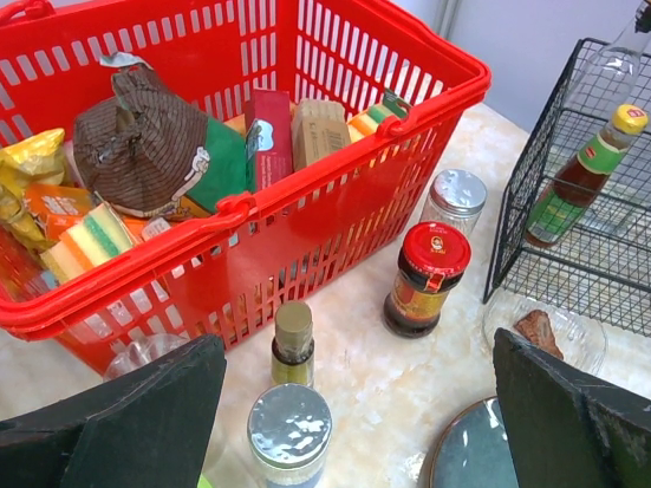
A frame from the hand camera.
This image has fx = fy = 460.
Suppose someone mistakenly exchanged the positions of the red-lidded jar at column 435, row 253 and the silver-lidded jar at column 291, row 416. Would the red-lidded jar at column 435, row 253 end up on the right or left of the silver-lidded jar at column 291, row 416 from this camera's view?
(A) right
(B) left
B
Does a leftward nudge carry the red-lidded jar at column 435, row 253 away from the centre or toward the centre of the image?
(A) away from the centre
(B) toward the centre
B
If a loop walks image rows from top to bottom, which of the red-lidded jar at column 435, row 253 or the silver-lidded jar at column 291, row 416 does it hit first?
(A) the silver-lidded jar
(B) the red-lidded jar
B
